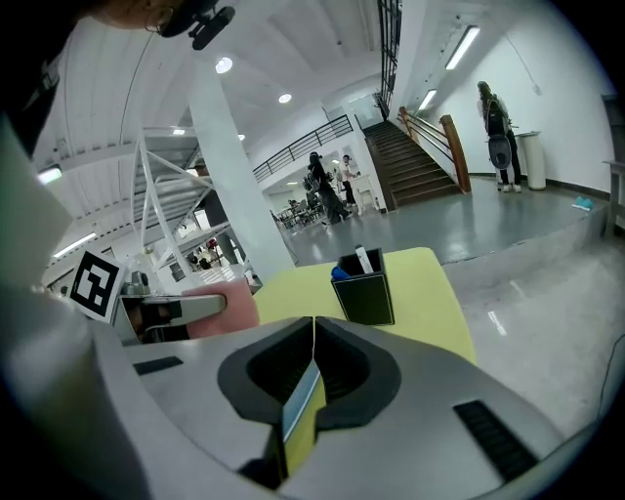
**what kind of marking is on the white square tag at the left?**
a black and white blocky marker pattern

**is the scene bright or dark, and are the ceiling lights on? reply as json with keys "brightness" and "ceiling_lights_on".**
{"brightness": "bright", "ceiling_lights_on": true}

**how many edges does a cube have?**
12 edges

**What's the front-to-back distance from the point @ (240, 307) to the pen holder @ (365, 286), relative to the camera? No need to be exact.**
28 mm

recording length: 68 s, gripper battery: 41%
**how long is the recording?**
the recording is 68 s long.

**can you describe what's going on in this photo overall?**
a gripper is held over a yellow surface with a black pen holder on it, seen through a wide fisheye lens. behind it is a big, bright indoor space with white walls, a staircase with railings and a few people standing or walking around.

